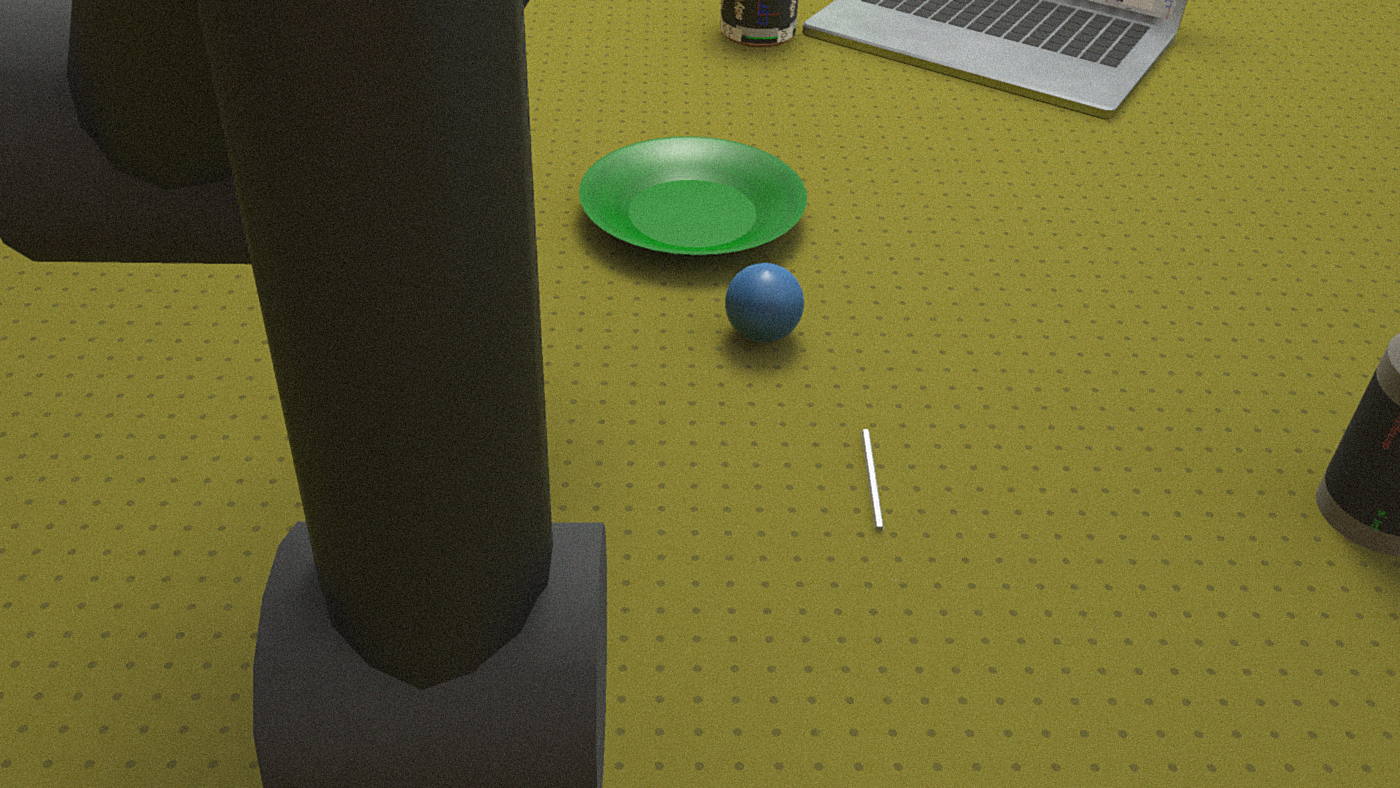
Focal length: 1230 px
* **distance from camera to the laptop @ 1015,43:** 46.3 inches
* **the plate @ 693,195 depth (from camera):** 37.7 inches
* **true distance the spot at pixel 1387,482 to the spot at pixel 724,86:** 25.7 inches
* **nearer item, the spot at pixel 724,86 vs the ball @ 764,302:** the ball @ 764,302
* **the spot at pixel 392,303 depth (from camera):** 11.1 inches
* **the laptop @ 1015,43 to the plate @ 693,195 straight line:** 16.4 inches
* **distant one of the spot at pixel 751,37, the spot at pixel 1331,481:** the spot at pixel 751,37
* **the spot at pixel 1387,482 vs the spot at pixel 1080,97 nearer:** the spot at pixel 1387,482
